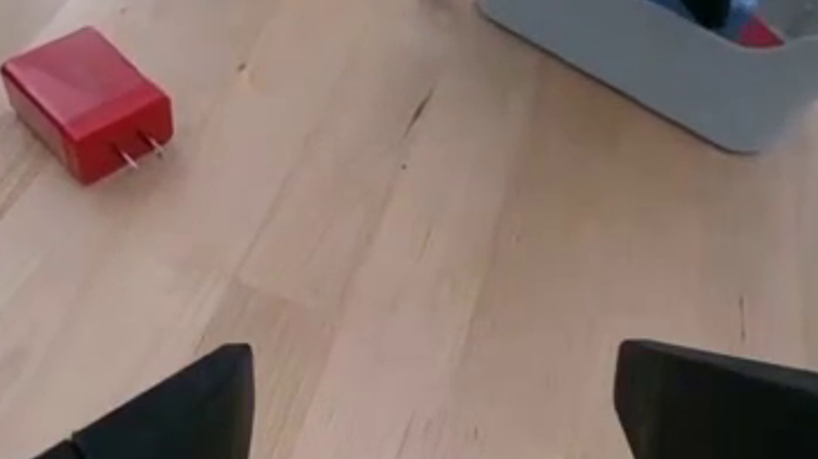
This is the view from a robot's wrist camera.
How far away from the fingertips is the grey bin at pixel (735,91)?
31.6 cm

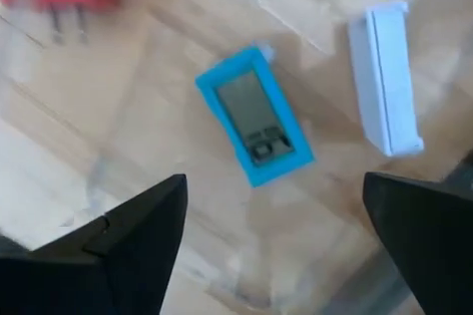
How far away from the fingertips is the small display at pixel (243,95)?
6.5 cm

